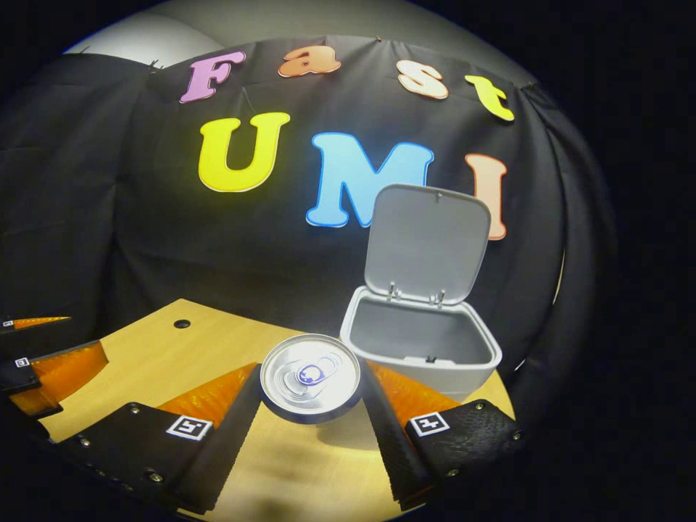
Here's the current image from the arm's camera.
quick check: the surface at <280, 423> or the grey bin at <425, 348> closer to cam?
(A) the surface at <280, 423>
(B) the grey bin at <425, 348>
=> A
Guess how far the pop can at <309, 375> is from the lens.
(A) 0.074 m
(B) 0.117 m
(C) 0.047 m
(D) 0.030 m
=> B
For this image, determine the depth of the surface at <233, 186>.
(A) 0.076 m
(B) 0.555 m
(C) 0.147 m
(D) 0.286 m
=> B
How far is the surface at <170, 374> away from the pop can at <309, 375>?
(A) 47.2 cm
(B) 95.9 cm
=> A
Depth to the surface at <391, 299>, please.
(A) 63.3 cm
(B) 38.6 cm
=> B
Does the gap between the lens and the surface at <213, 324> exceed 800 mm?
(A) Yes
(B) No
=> B
